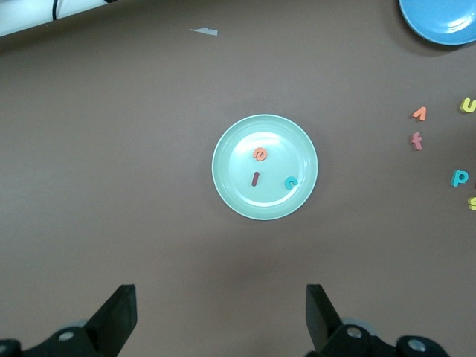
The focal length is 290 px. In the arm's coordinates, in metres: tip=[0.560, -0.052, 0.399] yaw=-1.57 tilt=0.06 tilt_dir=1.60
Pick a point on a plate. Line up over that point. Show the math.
Plate: pixel (265, 156)
Spot straight below the gripper: (247, 195)
Gap right in the image ≈ 0.034 m
Gap up in the image ≈ 0.074 m
Image right, in the arm's axes = (cos(yaw), sin(yaw)) = (cos(-1.57), sin(-1.57)) = (0.001, -1.000)
Image up, in the arm's axes = (-sin(yaw), cos(yaw)) = (1.000, 0.001)
Move = gap right × image right + gap up × image up = 0.034 × (0.001, -1.000) + 0.074 × (1.000, 0.001) = (0.074, -0.034) m
Target = tip + move = (0.560, -0.052) + (0.074, -0.034) = (0.634, -0.086) m
Distance to move = √(0.074² + (-0.034)²) = 0.081 m
Lined up before moving (within 0.02 m)? 0.081 ≥ 0.02, so no
